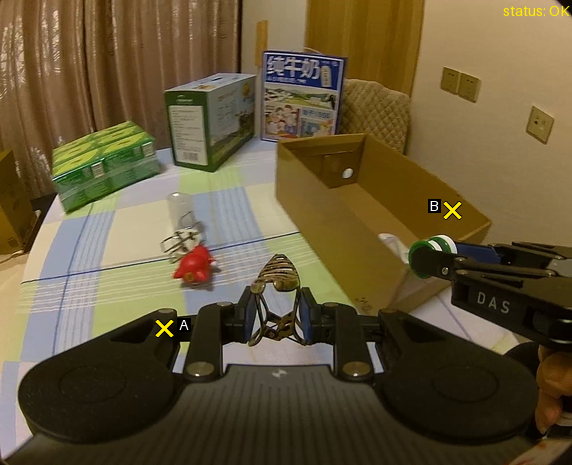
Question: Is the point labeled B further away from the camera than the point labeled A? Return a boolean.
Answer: True

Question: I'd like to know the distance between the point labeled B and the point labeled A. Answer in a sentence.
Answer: The distance of the point labeled B from the point labeled A is about 45.4 cm.

